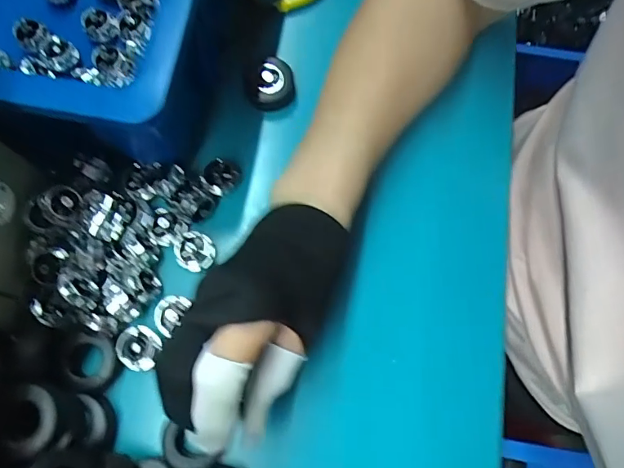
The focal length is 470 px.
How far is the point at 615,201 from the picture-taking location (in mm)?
289

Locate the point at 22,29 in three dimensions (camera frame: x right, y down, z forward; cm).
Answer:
(-21.0, -14.8, 33.9)

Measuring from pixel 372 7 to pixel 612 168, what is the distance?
18.0 cm

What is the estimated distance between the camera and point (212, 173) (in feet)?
1.060

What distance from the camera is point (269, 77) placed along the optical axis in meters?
0.340

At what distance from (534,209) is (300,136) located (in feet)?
0.665

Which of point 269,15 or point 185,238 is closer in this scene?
point 185,238

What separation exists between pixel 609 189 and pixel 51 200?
0.346 m

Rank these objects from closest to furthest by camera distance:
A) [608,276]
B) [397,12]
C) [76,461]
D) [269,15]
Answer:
[76,461]
[608,276]
[397,12]
[269,15]

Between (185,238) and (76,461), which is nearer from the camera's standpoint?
(76,461)

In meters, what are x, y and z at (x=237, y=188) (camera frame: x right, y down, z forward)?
(-0.052, -0.032, 0.329)

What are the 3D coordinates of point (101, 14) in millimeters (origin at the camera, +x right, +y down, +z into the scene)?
(-156, -163, 348)

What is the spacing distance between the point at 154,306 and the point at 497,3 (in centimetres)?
29.2

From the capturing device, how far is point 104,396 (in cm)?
29.4

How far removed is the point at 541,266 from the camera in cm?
37.5

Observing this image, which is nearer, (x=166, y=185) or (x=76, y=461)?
(x=76, y=461)

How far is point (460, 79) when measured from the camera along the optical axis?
33.3 cm

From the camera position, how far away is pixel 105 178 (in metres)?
0.318

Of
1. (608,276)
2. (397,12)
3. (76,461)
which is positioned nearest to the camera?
(76,461)

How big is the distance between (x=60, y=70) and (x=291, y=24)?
176 mm

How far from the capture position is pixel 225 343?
8.40 inches

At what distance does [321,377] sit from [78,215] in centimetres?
18.5

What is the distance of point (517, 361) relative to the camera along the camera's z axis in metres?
0.411
